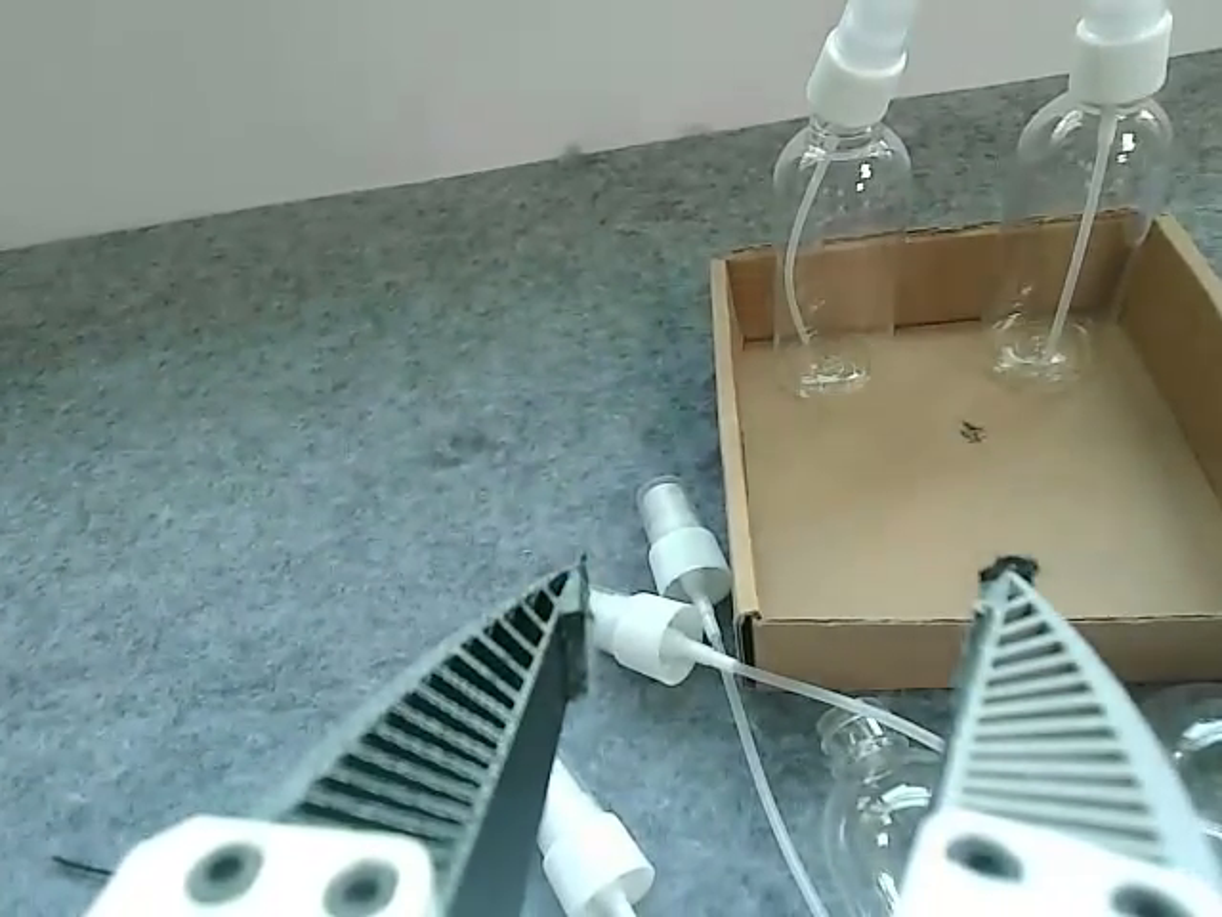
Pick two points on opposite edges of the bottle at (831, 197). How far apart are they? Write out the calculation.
Actual size ≈ 3.9 cm
Edges: (775, 196), (907, 200)
Size in the image = √((907 − 775)² + (200 − 196)²) = 132 px
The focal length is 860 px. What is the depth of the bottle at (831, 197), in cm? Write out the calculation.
Depth = focal length × actual size ÷ size in the image = 860 × 3.9 ÷ 132 = 25.4 cm
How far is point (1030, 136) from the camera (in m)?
0.252
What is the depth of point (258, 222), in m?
0.459
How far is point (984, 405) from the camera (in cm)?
30.0
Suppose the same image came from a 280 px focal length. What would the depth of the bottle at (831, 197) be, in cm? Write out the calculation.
Depth = focal length × actual size ÷ size in the image = 280 × 3.9 ÷ 132 = 8.3 cm
